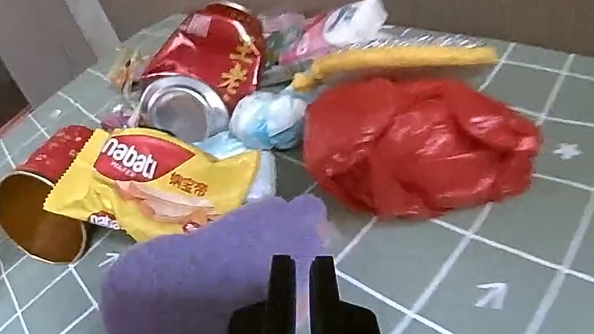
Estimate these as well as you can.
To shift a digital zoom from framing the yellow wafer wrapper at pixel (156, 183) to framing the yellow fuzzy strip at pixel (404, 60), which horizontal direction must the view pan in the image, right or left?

right

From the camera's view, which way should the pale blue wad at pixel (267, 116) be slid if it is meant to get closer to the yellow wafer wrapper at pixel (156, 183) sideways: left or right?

left

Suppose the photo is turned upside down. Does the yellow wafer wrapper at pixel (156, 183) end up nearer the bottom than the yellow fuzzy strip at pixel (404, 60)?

no

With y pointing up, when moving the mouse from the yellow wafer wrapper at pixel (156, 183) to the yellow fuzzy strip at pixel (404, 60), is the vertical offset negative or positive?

positive

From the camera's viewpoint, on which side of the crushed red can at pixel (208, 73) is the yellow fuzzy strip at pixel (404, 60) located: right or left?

right

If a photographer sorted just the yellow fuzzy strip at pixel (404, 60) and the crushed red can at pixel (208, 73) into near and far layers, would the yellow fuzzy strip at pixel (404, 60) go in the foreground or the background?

the foreground

